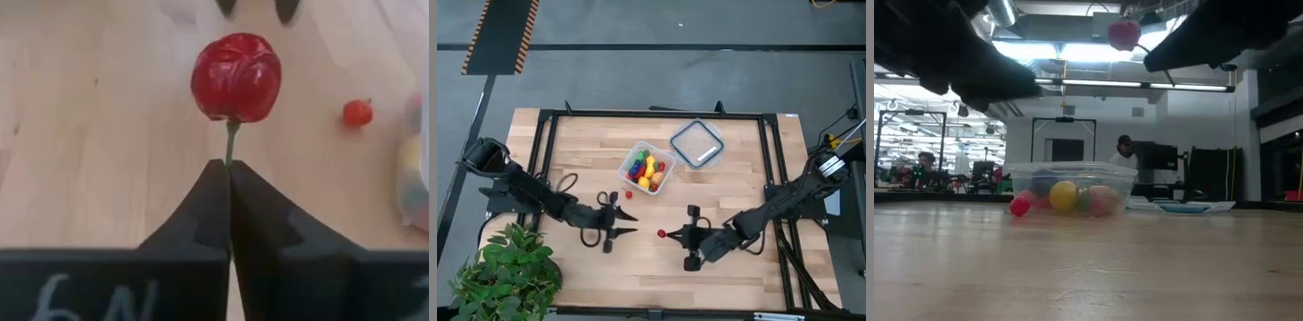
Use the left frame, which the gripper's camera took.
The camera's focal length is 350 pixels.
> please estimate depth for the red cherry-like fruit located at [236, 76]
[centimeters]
approx. 9.6 cm
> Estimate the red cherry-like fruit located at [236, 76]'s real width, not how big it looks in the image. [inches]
approx. 1.0 in
